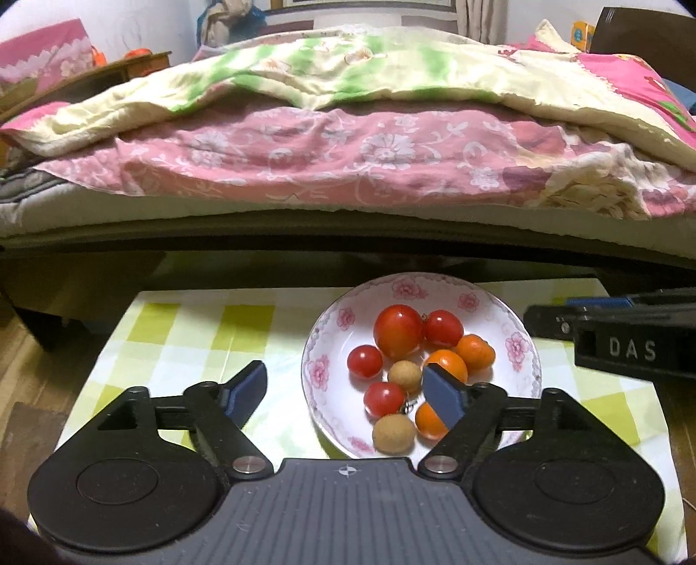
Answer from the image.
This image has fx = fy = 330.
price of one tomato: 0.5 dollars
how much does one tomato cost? 0.5 dollars
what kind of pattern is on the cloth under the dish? it has a yellow-green and white checked pattern.
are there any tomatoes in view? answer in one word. yes
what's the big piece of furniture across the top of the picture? a bed
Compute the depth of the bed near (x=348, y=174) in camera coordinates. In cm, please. About 22.5 cm from the camera.
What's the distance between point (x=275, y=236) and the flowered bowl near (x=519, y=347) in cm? Approximately 24.3 cm.
